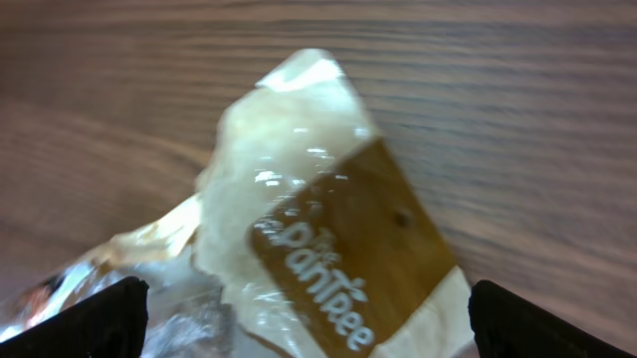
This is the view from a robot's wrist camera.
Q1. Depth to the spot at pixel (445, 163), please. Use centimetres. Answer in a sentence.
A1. Relative to the camera, the spot at pixel (445, 163) sits at a depth of 16.3 cm.

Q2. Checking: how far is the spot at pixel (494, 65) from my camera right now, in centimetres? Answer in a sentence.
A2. The spot at pixel (494, 65) appears at a camera distance of 15.9 cm.

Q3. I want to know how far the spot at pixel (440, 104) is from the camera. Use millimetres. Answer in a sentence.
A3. Along the camera's viewing axis, the spot at pixel (440, 104) is 163 mm out.

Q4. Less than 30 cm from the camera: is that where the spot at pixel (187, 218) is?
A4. Yes.

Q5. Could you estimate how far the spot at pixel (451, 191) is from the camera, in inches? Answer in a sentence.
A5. In this image, the depth of the spot at pixel (451, 191) is roughly 6.4 in.

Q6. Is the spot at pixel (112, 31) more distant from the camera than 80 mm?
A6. Yes.

